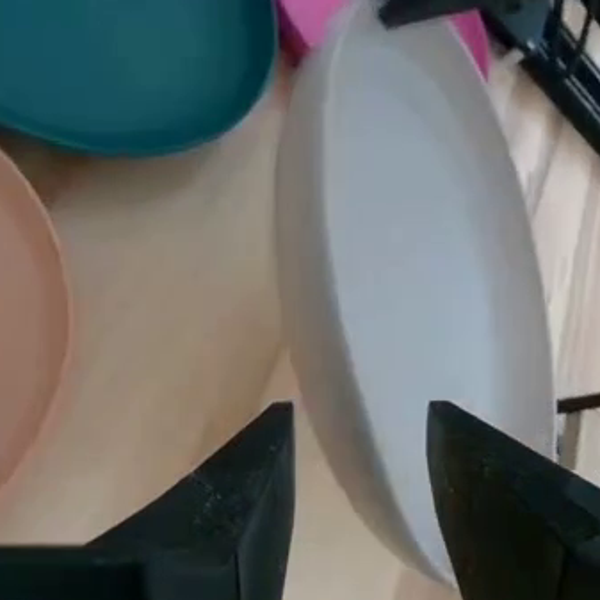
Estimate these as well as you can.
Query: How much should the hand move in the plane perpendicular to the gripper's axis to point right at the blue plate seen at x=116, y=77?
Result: 4.1 inches to the left, 2.7 inches up.
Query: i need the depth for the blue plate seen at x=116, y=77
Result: About 10.7 inches.
